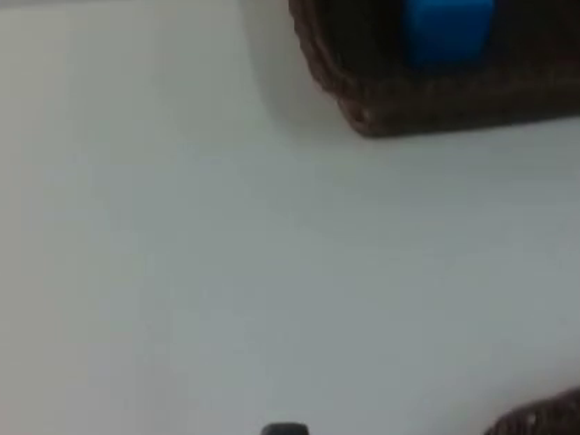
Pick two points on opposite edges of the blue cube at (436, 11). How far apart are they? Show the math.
Actual span ≈ 5.8 cm
Opposite edges: (405, 11), (492, 11)
Apparent span = 492 - 405 = 87 px
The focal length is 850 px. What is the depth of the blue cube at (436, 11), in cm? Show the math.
Depth = focal length · actual span / apparent span = 850 · 5.8 / 87 = 56.7 cm
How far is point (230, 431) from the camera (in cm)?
45.9
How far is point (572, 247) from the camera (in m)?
0.54
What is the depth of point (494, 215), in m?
0.55
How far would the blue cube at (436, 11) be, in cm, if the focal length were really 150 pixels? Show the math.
Depth = focal length · actual span / apparent span = 150 · 5.8 / 87 = 10.0 cm
